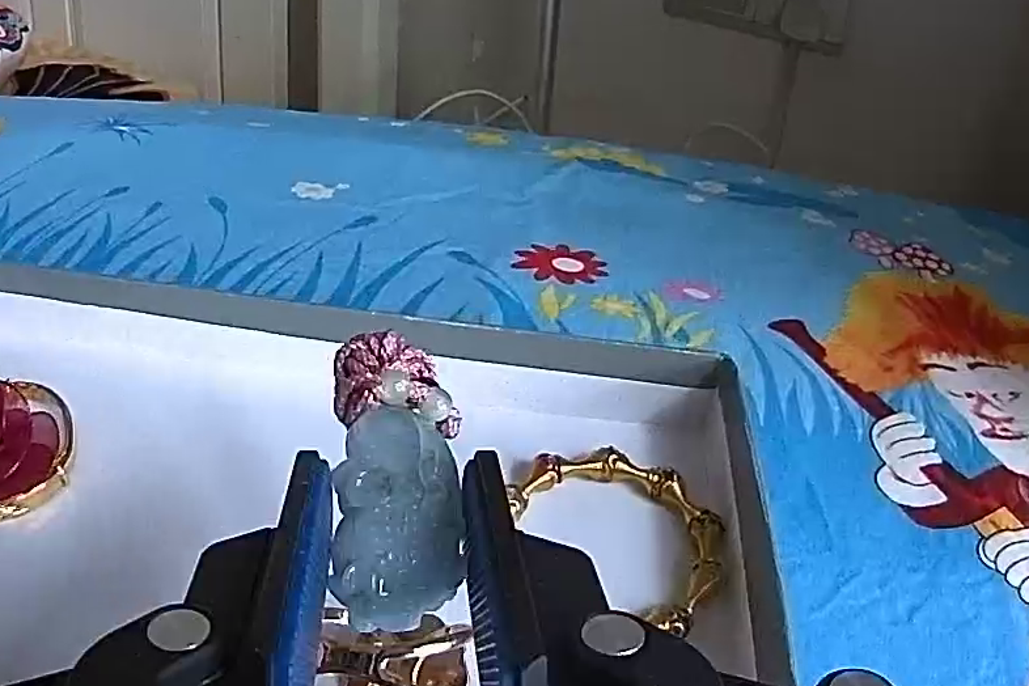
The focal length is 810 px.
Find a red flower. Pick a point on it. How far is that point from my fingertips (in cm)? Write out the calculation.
Where the fingertips would meet: at (404, 506), depth ~ 12.9 cm
Red flower: at (570, 265), depth ~ 34.7 cm
Forward = object depth - fingertip depth = 34.7 - 12.9 = 21.8 cm
Right of the fingertips ~ 7.4 cm
Down from the fingertips ~ -4.4 cm
Total distance = sqrt(forward**2 + right**2 + down**2) = sqrt(21.8**2 + 7.4**2 + (-4.4)**2) = 23.4 cm
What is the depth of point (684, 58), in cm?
70.7
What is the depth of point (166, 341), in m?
0.269
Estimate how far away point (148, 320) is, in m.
0.270
